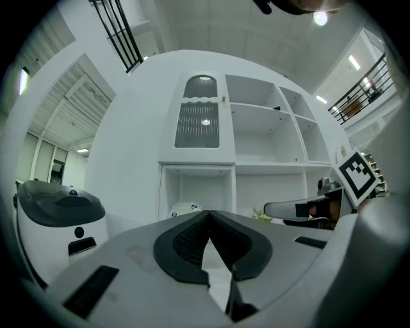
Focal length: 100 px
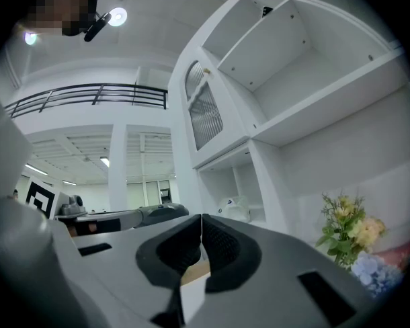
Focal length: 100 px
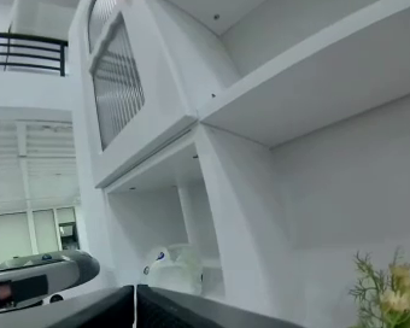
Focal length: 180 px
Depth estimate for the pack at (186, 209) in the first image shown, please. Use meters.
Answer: 0.339 meters
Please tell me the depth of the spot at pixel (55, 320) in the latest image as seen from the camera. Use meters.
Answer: 0.038 meters
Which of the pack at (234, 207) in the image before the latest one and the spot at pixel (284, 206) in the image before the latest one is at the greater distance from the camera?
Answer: The pack at (234, 207) in the image before the latest one
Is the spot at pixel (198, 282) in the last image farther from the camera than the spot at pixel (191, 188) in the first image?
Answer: Nope
